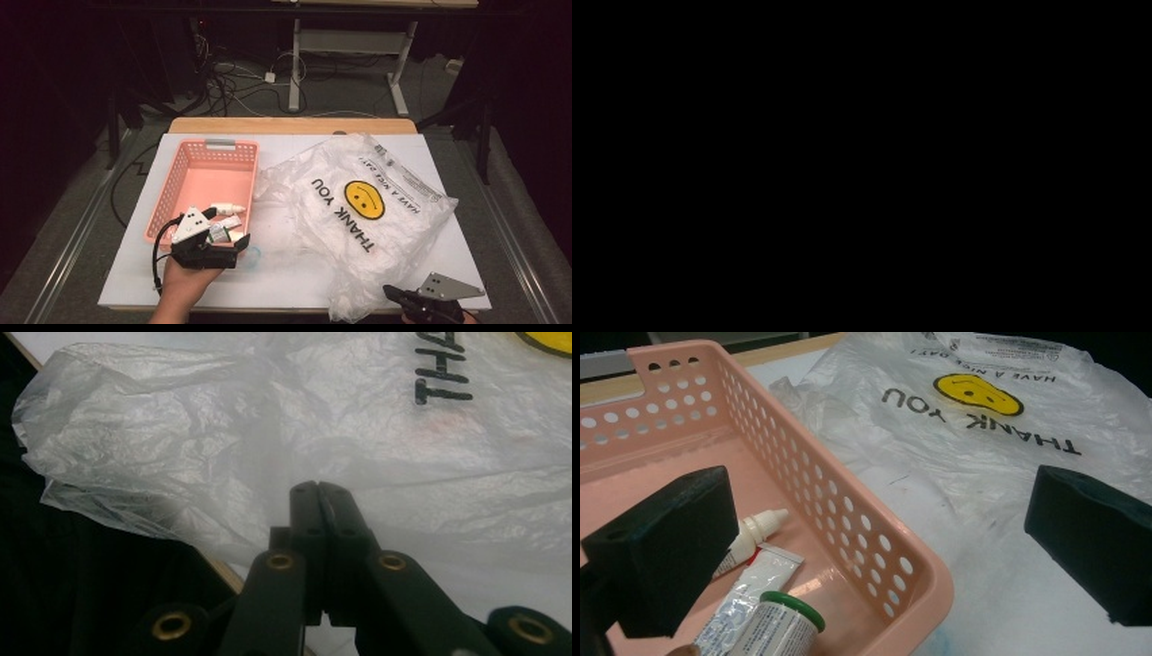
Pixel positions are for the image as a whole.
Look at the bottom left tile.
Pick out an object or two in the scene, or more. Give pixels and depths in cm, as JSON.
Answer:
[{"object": "bag", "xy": [349, 409], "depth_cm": 16.5}]

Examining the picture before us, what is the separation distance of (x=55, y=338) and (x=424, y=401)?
254 millimetres

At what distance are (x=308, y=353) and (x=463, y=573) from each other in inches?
5.45

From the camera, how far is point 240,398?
166 mm

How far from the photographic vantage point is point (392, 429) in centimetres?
15.2

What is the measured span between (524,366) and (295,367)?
0.125m

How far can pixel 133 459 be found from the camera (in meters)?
0.140

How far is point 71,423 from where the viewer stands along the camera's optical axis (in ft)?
0.503

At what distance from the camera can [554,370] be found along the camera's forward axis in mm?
173

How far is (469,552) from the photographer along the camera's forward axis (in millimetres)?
124

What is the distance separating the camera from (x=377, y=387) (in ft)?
0.558

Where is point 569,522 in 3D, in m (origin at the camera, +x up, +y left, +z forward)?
(-0.011, -0.110, 0.124)

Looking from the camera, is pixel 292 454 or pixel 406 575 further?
pixel 292 454

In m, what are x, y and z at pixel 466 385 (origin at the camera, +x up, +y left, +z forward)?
(0.056, -0.094, 0.168)

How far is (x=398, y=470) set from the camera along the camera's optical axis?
0.440 ft

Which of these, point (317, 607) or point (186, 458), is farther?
point (186, 458)

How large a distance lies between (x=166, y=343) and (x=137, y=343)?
0.022 meters

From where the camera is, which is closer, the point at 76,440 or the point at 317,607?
the point at 317,607
